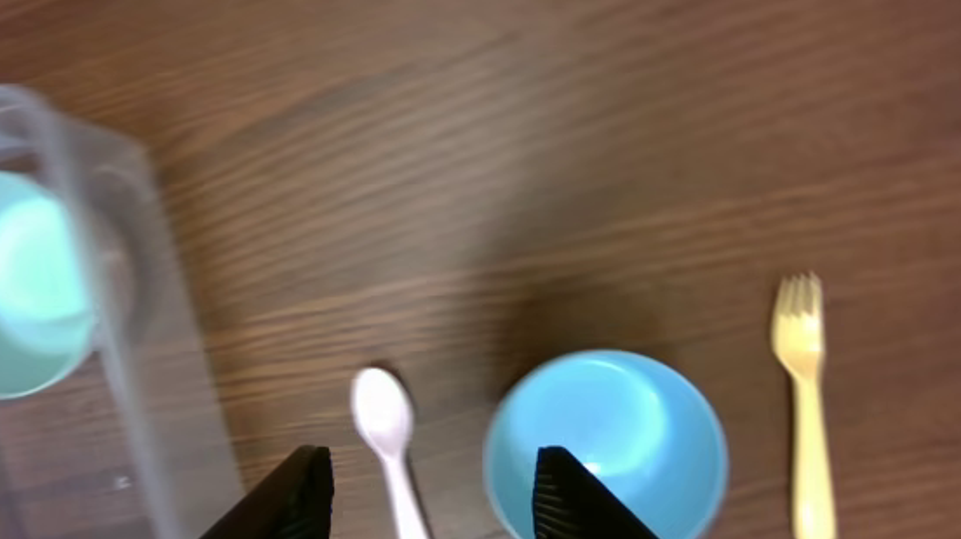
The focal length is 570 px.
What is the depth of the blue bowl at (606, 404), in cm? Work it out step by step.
True span ≈ 12.6 cm
Edge pixels: (484, 448), (726, 453)
Apparent span = √((726 - 484)² + (453 - 448)²) = 242 px
Depth = focal length × true span / apparent span = 570 × 12.6 / 242 = 29.7 cm
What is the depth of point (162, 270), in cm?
34.4
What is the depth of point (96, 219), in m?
0.300
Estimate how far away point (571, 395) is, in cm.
32.8
